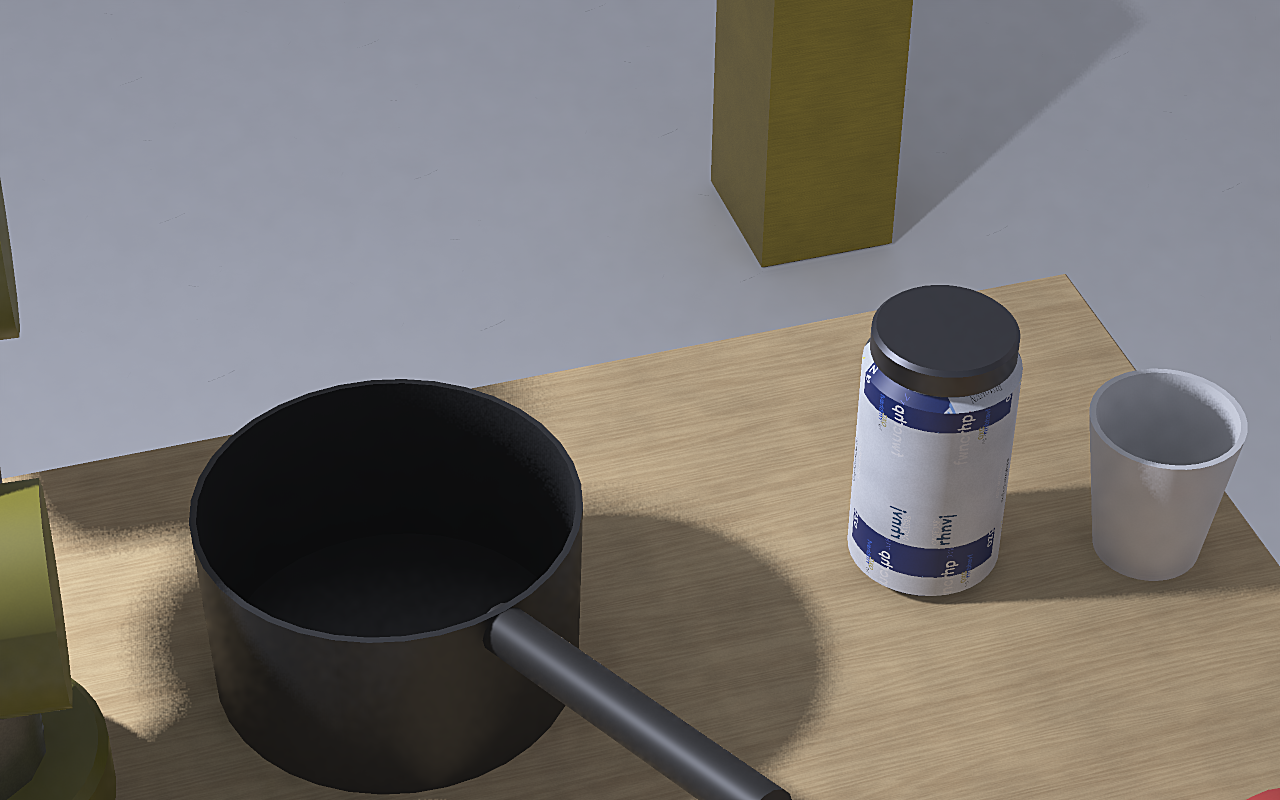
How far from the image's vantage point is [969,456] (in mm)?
1172

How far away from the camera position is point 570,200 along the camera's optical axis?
8.961ft

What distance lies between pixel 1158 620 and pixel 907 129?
1.665 meters

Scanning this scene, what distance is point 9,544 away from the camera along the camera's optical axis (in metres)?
1.019

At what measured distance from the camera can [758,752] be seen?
1.156 meters

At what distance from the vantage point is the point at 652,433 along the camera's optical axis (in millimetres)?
1321

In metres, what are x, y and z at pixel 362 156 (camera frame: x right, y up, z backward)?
(-0.295, 0.258, -2.789)

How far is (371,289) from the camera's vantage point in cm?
261.1

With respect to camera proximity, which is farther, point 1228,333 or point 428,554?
point 1228,333

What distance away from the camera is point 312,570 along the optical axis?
1.237 meters

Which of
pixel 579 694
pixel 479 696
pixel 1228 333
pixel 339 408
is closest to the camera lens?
pixel 579 694

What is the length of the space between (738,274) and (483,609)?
1446 mm

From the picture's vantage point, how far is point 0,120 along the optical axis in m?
2.835

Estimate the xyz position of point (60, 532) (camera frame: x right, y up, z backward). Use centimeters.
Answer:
(-27.8, -6.4, -126.1)

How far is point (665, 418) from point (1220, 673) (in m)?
0.307

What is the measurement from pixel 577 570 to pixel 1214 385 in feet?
1.048

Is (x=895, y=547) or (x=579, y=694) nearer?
(x=579, y=694)
